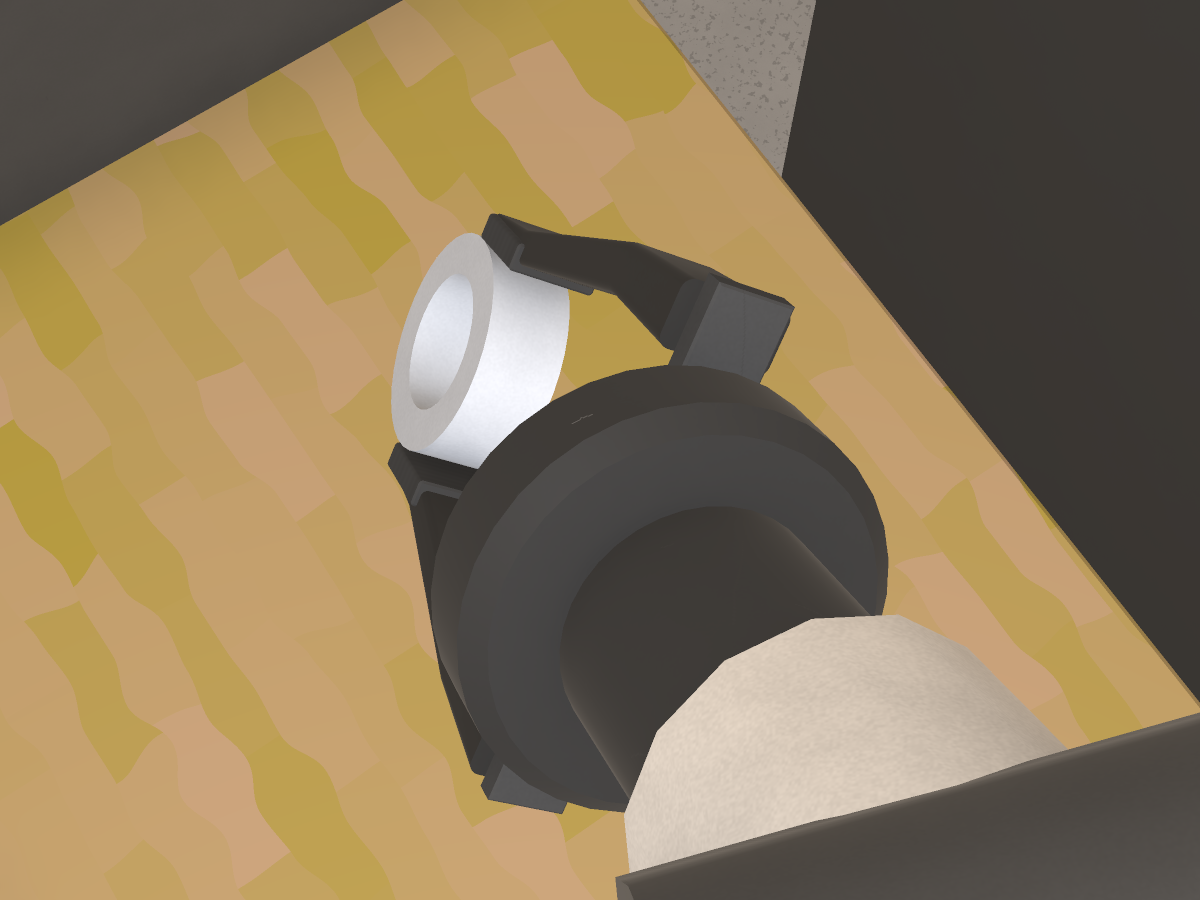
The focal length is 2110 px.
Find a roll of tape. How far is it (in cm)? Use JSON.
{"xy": [492, 363], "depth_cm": 45.6}
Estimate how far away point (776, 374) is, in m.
0.74
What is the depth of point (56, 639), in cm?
70.6
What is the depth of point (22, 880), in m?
0.68
